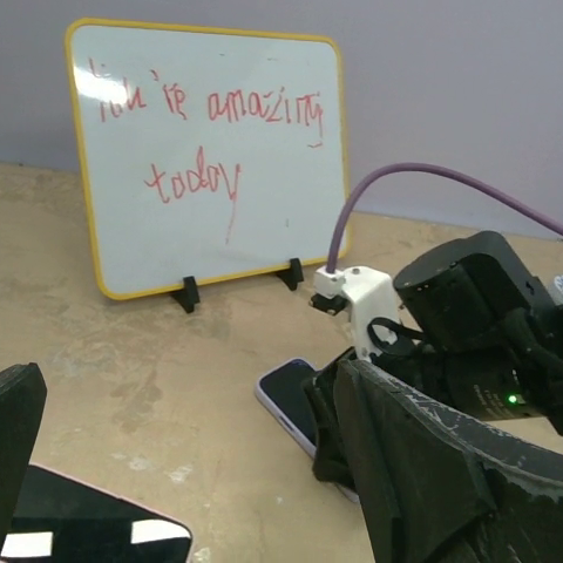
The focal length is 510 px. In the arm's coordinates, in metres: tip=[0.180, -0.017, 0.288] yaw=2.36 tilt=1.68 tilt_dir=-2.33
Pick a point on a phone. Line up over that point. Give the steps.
Phone: at (280, 395)
Spot straight below the gripper: below the picture
Offset right in the picture ≈ 0.135 m
Offset up in the picture ≈ 0.209 m
Picture right, in the arm's axes = (cos(yaw), sin(yaw)) = (cos(2.36), sin(2.36)) = (-0.710, 0.704)
Picture up, in the arm's axes = (-sin(yaw), cos(yaw)) = (-0.704, -0.710)
Move = offset right × picture right + offset up × picture up = 0.135 × (-0.710, 0.704) + 0.209 × (-0.704, -0.710) = (-0.243, -0.053) m
Target = tip + move = (0.180, -0.017) + (-0.243, -0.053) = (-0.063, -0.070) m
Length of the move = √((-0.243)² + (-0.053)²) = 0.249 m
Lined up to begin with (within 0.02 m)? 0.249 ≥ 0.02, so no
